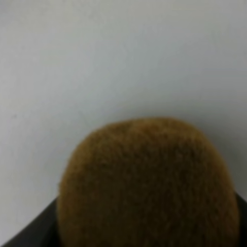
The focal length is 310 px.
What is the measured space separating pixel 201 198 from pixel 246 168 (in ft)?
0.17

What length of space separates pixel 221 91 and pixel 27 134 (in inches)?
3.02

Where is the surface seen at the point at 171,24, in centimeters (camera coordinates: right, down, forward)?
(1.7, -3.6, 11.2)

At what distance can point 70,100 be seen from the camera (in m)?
0.12

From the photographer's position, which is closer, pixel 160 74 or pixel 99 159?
pixel 99 159

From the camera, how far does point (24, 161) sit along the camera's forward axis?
0.418 ft

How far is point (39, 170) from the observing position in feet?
0.42

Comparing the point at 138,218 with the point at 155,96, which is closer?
the point at 138,218

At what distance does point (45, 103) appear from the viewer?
0.12 metres

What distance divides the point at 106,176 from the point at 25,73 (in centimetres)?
5.3

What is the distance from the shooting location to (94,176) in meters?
0.09

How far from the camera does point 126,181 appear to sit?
8.9 centimetres

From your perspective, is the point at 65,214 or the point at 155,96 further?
the point at 155,96

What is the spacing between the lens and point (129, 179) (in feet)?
0.29

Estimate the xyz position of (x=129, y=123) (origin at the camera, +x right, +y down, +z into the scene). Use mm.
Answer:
(2, 0, 97)

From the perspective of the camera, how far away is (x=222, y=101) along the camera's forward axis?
0.12 metres

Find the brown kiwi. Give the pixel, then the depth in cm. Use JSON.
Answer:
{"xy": [148, 180], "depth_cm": 8.8}

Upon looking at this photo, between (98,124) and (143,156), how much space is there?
38 millimetres
